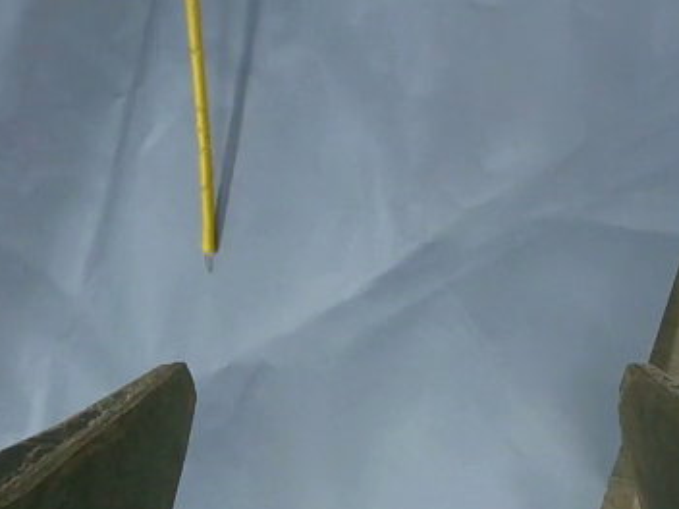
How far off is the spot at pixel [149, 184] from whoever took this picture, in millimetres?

377 millimetres

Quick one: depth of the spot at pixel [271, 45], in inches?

13.8 inches

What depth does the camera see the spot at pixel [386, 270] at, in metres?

0.321 metres

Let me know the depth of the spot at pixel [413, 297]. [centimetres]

31.4 centimetres

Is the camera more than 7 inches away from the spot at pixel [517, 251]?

yes

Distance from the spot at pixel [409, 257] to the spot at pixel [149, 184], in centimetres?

13.9 centimetres

